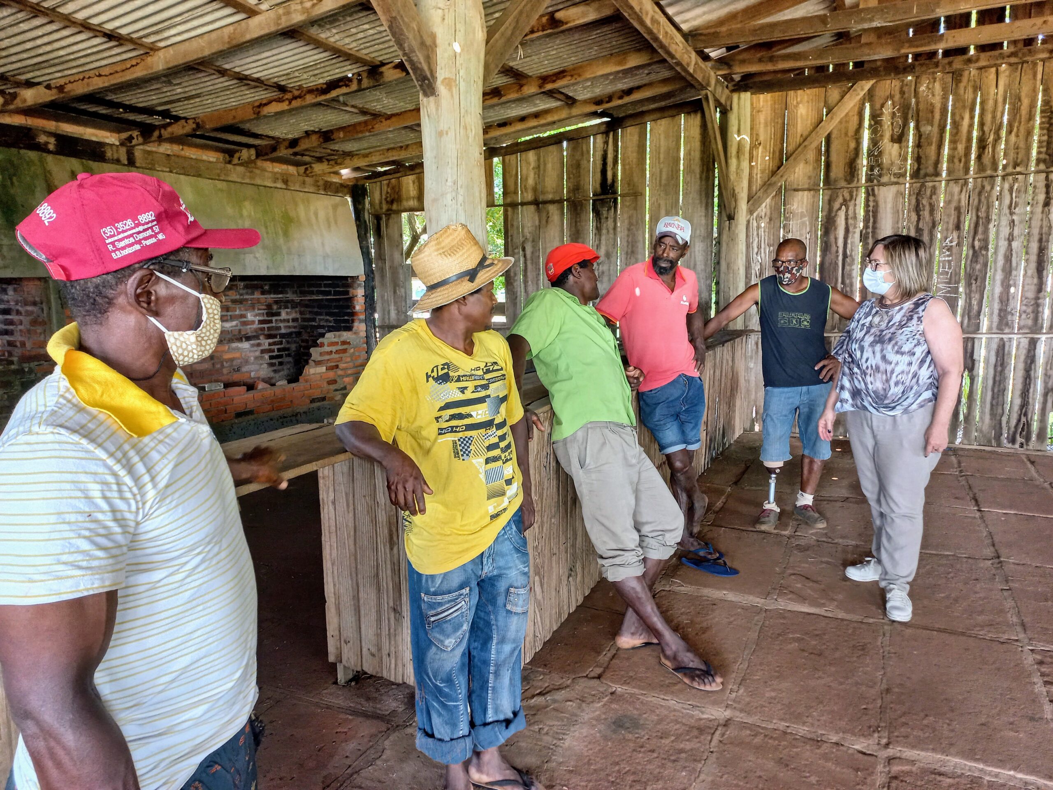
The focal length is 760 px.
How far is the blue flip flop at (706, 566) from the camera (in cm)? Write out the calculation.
Endpoints: (682, 557), (737, 575)
True size ≈ 29.6 cm
Size in pixels = sqrt((737 - 682)^2 + (575 - 557)^2) = 58 px
Distance from the camera = focal length * true size / size in pixels = 760 * 29.6 / 58 = 387.9 cm
